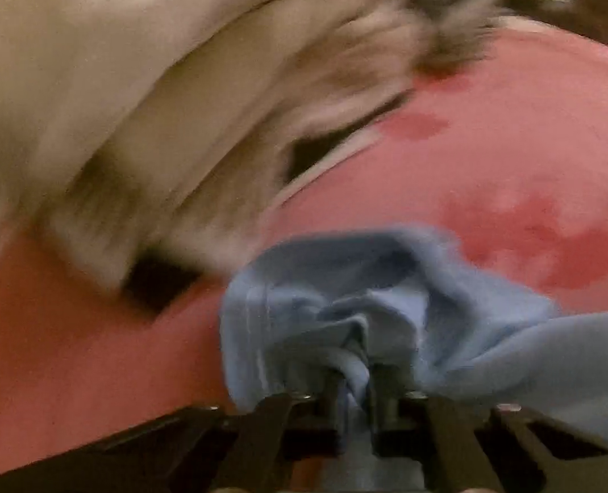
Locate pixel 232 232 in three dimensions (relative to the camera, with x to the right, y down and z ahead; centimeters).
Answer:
(-4.1, -0.9, 24.1)

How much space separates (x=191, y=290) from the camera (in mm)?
220

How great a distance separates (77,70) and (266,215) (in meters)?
0.148

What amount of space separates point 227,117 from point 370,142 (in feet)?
0.497

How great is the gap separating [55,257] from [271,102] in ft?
0.580

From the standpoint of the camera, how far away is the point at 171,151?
0.193 m

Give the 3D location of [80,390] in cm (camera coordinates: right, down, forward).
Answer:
(-11.1, 6.5, 17.7)

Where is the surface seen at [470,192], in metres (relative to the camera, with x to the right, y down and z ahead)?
(0.111, -0.039, 0.269)

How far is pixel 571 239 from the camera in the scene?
225 mm

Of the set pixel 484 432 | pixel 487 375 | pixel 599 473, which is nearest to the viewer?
pixel 599 473

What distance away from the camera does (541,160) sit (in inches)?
11.72

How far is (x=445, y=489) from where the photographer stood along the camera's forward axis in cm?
5.6

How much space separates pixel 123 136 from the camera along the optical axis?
0.574ft

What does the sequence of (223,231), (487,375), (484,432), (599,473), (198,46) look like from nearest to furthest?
(599,473), (484,432), (487,375), (198,46), (223,231)

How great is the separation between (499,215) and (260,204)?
0.490ft

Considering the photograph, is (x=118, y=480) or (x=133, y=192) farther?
(x=133, y=192)

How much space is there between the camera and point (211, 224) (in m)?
0.232

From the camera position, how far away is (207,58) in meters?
0.190

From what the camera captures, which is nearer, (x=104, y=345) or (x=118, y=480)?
(x=118, y=480)

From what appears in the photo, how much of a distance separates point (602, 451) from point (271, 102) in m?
0.226

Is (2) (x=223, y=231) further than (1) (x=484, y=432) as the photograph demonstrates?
Yes

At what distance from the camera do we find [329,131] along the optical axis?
29.4cm

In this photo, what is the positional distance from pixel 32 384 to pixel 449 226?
254mm
